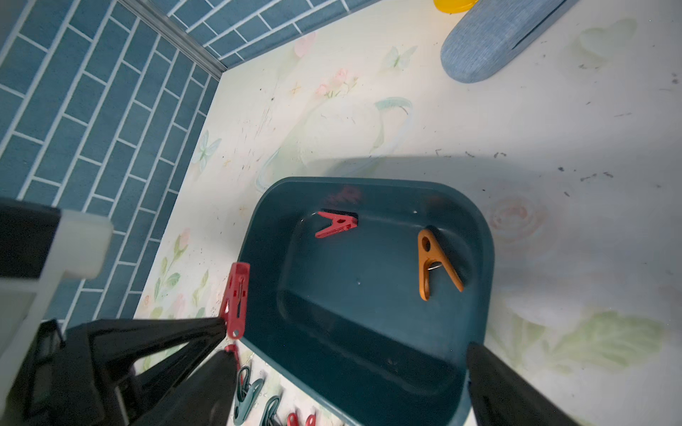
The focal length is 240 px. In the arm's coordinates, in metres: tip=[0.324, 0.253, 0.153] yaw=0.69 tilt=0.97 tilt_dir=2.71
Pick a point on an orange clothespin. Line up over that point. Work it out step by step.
Orange clothespin: pixel (432, 255)
Where the gripper would land: (432, 339)
Offset right in the picture ≈ 0.011 m
Offset up in the picture ≈ 0.065 m
Picture right, in the arm's axes = (cos(yaw), sin(yaw)) = (cos(0.69), sin(0.69)) = (0.771, 0.637)
Picture up, in the arm's axes = (-sin(yaw), cos(yaw)) = (-0.637, 0.771)
Move = offset right × picture right + offset up × picture up = 0.011 × (0.771, 0.637) + 0.065 × (-0.637, 0.771) = (-0.033, 0.057) m
Goal = tip + move = (0.324, 0.253) + (-0.033, 0.057) = (0.291, 0.310) m
Length of the move = √((-0.033)² + 0.057²) = 0.066 m
Lined up before moving (within 0.02 m)? 0.066 ≥ 0.02, so no
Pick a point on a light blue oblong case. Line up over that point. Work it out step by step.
Light blue oblong case: pixel (501, 25)
Where the gripper would land: (432, 339)
Offset right in the picture ≈ 0.099 m
Offset up in the picture ≈ 0.245 m
Picture right, in the arm's axes = (cos(yaw), sin(yaw)) = (cos(0.69), sin(0.69)) = (0.771, 0.637)
Picture up, in the arm's axes = (-sin(yaw), cos(yaw)) = (-0.637, 0.771)
Move = offset right × picture right + offset up × picture up = 0.099 × (0.771, 0.637) + 0.245 × (-0.637, 0.771) = (-0.080, 0.252) m
Goal = tip + move = (0.324, 0.253) + (-0.080, 0.252) = (0.244, 0.505) m
Length of the move = √((-0.080)² + 0.252²) = 0.264 m
Lined up before moving (within 0.02 m)? 0.264 ≥ 0.02, so no
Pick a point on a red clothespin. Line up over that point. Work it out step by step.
Red clothespin: pixel (233, 306)
Where the gripper would land: (432, 339)
Offset right in the picture ≈ -0.118 m
Offset up in the picture ≈ 0.022 m
Picture right, in the arm's axes = (cos(yaw), sin(yaw)) = (cos(0.69), sin(0.69)) = (0.771, 0.637)
Picture up, in the arm's axes = (-sin(yaw), cos(yaw)) = (-0.637, 0.771)
Move = offset right × picture right + offset up × picture up = -0.118 × (0.771, 0.637) + 0.022 × (-0.637, 0.771) = (-0.105, -0.058) m
Goal = tip + move = (0.324, 0.253) + (-0.105, -0.058) = (0.219, 0.195) m
Length of the move = √((-0.105)² + (-0.058)²) = 0.120 m
Lined up before moving (within 0.02 m)? 0.120 ≥ 0.02, so no
